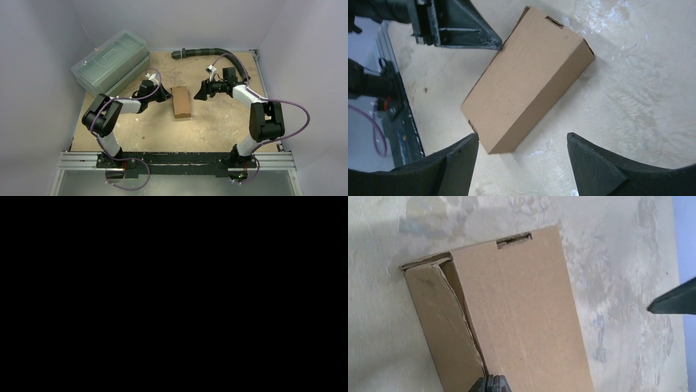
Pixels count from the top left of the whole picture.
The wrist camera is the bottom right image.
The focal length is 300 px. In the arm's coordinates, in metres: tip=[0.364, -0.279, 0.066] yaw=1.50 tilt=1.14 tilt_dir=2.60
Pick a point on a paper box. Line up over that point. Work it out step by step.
Paper box: at (522, 321)
Where the gripper would land: (449, 377)
Gap right in the picture ≈ 0.023 m
Gap up in the picture ≈ 0.032 m
Picture right, in the arm's axes = (cos(yaw), sin(yaw)) = (cos(1.50), sin(1.50)) = (0.071, 0.997)
Picture up, in the arm's axes = (-sin(yaw), cos(yaw)) = (-0.997, 0.071)
Move = gap right × picture right + gap up × picture up = 0.023 × (0.071, 0.997) + 0.032 × (-0.997, 0.071) = (-0.030, 0.025) m
New position = tip + move = (0.364, -0.279) + (-0.030, 0.025) = (0.334, -0.254) m
Distance to move = √((-0.030)² + 0.025²) = 0.039 m
Lined up before moving (within 0.02 m)? 0.039 ≥ 0.02, so no
